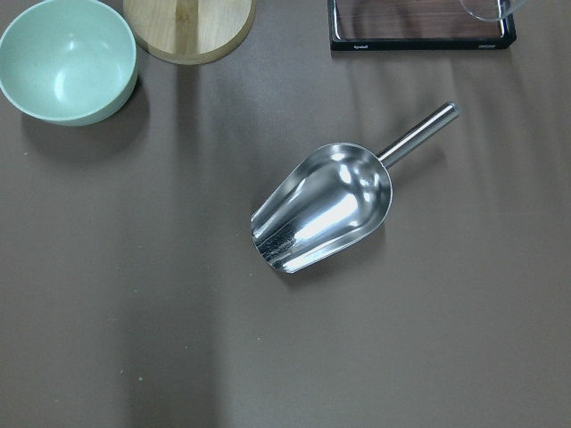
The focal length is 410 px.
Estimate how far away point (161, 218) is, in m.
0.43
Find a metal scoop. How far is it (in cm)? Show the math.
Pixel: (334, 200)
Edges: (264, 257), (450, 102)
Span in the image = √((450 − 264)² + (257 − 102)²) = 242 px
Actual span ≈ 24.0 cm
Distance from the camera = focal length × actual span ÷ span in the image = 410 × 24.0 ÷ 242 = 40.7 cm
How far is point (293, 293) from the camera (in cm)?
41.8
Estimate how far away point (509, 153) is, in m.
0.46
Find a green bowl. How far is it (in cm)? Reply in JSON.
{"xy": [68, 51], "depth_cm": 44.5}
